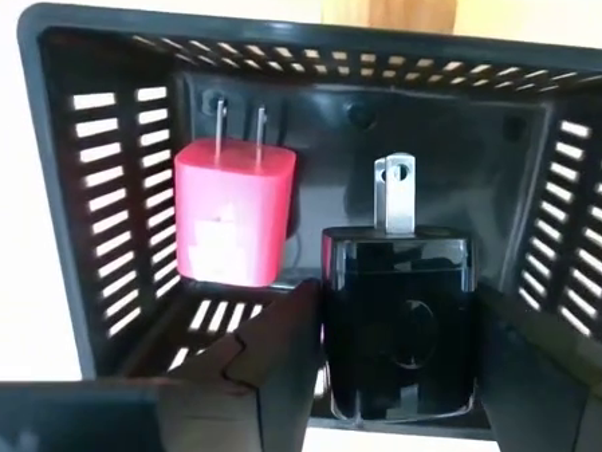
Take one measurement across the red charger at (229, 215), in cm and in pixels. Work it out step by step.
Real span ≈ 4.7 cm
Edges: (222, 284), (238, 140)
Span in pixels = √((238 - 222)² + (284 - 140)²) = 145 px
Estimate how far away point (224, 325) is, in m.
0.160
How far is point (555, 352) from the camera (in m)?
0.068
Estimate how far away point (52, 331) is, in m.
0.190
